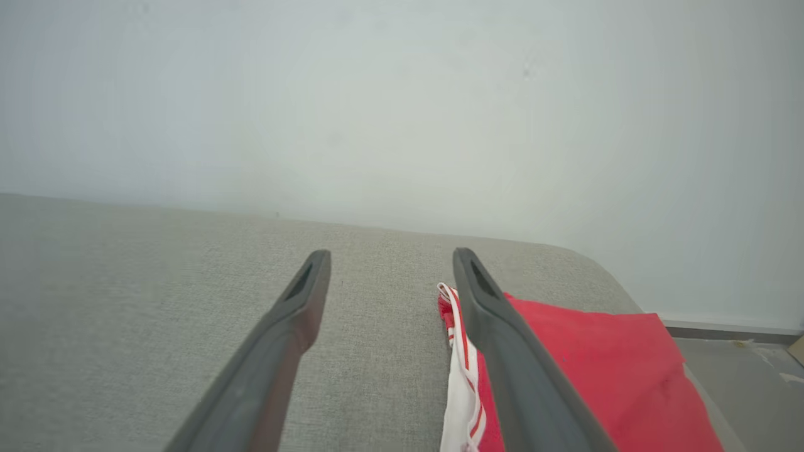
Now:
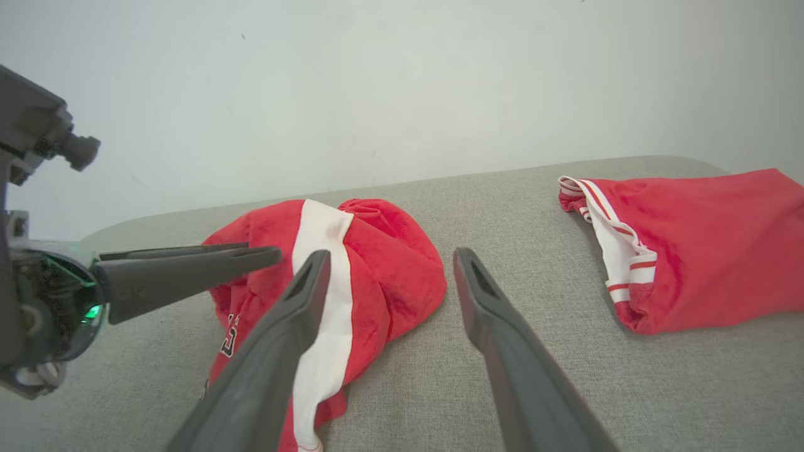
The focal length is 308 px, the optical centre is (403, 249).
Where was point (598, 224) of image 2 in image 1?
[456, 363]
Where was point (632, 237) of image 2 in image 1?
[475, 404]
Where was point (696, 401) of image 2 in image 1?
out of view
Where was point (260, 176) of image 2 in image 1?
[145, 171]
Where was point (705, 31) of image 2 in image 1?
[630, 135]
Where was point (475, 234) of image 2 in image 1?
[331, 334]
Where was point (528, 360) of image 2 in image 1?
on the gripper
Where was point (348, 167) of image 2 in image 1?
[253, 183]
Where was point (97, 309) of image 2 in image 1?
out of view
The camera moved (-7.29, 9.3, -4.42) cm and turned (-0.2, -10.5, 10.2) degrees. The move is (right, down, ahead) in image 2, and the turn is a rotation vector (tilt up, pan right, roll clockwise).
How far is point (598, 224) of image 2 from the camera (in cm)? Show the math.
Match in image 1: (456, 363)
Lens distortion: small
Corrected for the turn = (456, 363) rotated by (0.2, 10.5, -10.2) degrees = (537, 351)
Disparity in y = 351 - 224 = 127 px
Pixels from centre = 351 - 249 = 102 px
Depth = (focal length * move down - pixels from centre * move ahead) / disparity = (308 * 9.3 - 102 * (-4.42)) / 127 = (2864.4 - (-450.84)) / 127 = 3315.24 / 127 = 26.1 cm
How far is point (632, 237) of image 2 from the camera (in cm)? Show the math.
Match in image 1: (475, 404)
Lens distortion: small
Corrected for the turn = (475, 404) rotated by (0.2, 10.5, -10.2) degrees = (566, 392)
Disparity in y = 392 - 237 = 155 px
Pixels from centre = 392 - 249 = 143 px
Depth = (focal length * move down - pixels from centre * move ahead) / disparity = (308 * 9.3 - 143 * (-4.42)) / 155 = (2864.4 - (-632.06)) / 155 = 3496.46 / 155 = 22.6 cm
